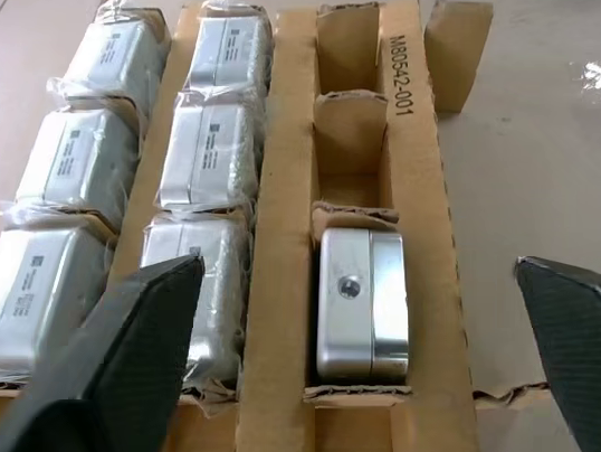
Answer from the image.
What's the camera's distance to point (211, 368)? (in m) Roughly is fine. 0.11
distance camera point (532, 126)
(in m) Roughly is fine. 0.19
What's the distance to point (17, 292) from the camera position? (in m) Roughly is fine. 0.12
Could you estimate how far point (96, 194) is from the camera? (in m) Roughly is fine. 0.14
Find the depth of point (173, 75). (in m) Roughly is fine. 0.18
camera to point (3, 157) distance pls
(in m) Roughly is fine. 0.20
